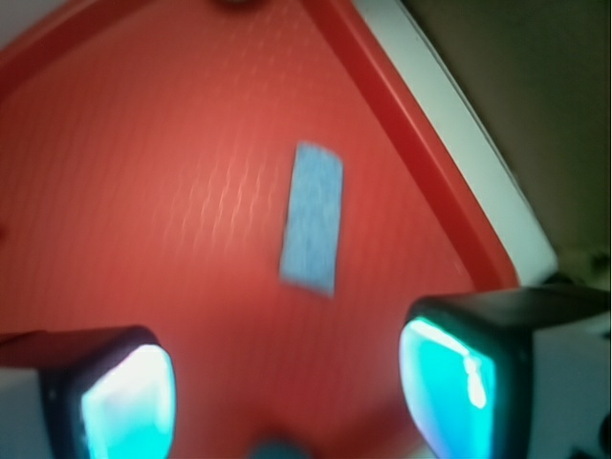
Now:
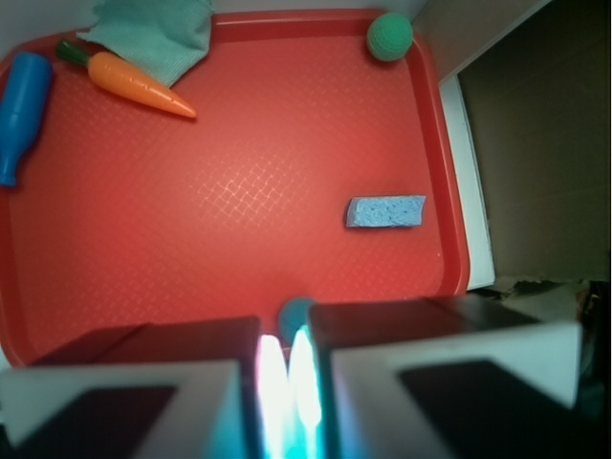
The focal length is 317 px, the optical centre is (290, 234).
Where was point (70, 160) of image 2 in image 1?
out of view
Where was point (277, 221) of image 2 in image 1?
[182, 321]
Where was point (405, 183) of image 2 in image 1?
[360, 173]
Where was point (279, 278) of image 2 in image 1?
[222, 405]
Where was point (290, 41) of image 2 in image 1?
[96, 40]
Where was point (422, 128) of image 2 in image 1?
[352, 76]
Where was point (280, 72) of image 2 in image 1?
[98, 91]
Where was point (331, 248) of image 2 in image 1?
[282, 326]
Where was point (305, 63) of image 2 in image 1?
[130, 60]
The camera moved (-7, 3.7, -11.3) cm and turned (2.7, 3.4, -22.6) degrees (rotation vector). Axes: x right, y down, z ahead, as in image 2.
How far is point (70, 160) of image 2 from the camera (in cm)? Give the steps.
Same point in image 1: out of view, so can't triangulate
Estimated depth ≈ 24.8 cm
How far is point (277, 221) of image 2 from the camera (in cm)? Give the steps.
Same point in image 1: (182, 321)
Lens distortion: small
With the camera's turn undone = (182, 321) rotated by (-2.7, -3.4, 22.6) degrees = (130, 285)
Shift in x = 130 - 277 = -147 px
Pixels from centre = 130 - 290 = -160 px
Depth = (focal length × move right - pixels from centre × move ahead) / shift = (317 × (-7) - (-160) × (-11.3)) / (-147) = (-2219 - 1808) / (-147) = -4027 / (-147) = 27.4 cm
